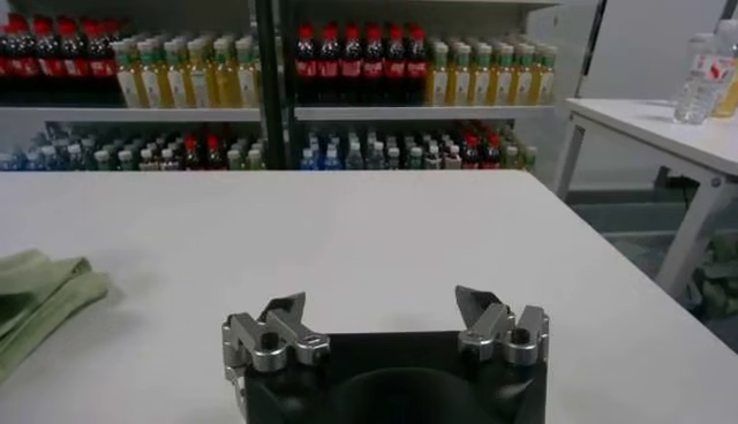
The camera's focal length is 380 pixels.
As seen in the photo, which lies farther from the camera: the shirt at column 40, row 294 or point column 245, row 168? Point column 245, row 168 is more distant.
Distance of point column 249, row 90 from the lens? Its depth is about 120.5 cm.
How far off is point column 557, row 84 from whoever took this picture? Around 127.5 cm.
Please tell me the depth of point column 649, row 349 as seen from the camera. Looks like 29.4 cm.
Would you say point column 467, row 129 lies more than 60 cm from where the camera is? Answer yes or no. Yes.
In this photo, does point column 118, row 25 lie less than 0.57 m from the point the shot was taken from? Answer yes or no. No.
